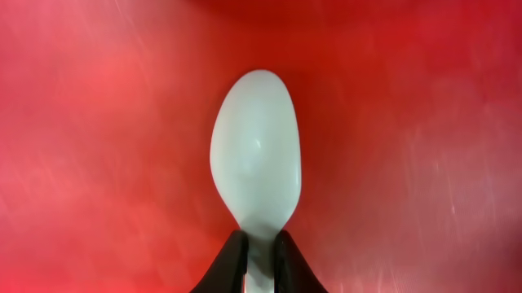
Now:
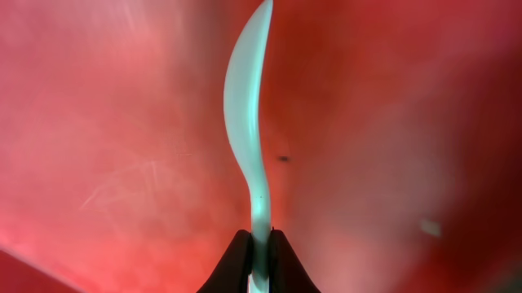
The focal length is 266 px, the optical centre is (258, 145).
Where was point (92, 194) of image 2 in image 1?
out of view
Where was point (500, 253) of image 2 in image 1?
out of view
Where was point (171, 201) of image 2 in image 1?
out of view
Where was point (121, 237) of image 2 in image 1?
out of view
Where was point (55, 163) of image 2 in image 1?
out of view
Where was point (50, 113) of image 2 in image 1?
[77, 265]
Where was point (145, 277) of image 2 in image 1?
out of view
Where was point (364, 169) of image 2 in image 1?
out of view
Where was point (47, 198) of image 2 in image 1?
out of view
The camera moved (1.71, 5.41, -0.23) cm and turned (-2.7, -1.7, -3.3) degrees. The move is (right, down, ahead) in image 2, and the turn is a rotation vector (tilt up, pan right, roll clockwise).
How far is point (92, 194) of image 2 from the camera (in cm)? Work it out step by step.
In image 1: out of view, so can't triangulate
Estimated depth ≈ 12.3 cm
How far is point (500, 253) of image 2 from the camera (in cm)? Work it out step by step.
In image 1: out of view, so can't triangulate
Estimated depth ≈ 10.7 cm
